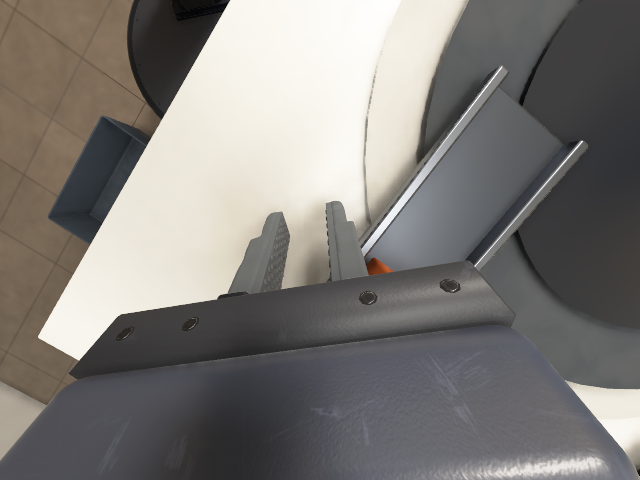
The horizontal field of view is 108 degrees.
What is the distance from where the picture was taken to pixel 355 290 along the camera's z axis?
0.211ft

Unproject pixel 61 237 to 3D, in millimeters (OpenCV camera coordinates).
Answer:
(-1247, -12, 1125)

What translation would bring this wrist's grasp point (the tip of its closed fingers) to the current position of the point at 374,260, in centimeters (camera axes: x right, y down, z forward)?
(4.7, 2.8, 0.9)

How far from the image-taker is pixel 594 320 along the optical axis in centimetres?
19.2

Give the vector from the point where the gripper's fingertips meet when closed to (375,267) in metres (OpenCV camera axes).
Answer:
(0.045, 0.032, 0.000)

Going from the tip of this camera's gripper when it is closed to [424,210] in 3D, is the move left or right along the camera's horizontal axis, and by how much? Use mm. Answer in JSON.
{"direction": "right", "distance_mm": 83}

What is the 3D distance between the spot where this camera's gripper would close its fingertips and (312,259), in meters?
0.048

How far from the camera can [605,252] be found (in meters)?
0.177

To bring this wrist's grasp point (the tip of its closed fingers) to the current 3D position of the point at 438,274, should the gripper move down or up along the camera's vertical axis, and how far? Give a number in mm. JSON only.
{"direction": "down", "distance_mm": 23}

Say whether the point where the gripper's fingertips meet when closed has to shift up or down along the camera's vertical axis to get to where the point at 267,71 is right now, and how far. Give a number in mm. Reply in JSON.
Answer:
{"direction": "up", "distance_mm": 108}

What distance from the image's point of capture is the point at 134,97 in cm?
102.0

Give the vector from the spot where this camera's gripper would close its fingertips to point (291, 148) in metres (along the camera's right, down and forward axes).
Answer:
(-0.013, -0.056, 0.022)

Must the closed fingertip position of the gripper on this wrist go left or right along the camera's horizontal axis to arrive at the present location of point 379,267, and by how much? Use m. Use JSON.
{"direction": "right", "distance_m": 0.047}

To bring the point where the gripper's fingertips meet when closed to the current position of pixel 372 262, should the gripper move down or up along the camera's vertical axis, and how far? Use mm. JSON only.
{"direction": "down", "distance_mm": 29}

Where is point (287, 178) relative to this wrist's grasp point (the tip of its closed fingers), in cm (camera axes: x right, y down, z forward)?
(-1.7, -3.4, 2.6)

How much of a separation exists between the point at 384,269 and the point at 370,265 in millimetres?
23

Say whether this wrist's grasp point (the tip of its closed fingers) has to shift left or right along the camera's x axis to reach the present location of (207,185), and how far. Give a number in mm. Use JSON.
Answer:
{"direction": "left", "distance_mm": 79}

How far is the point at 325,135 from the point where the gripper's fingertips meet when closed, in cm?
7.0
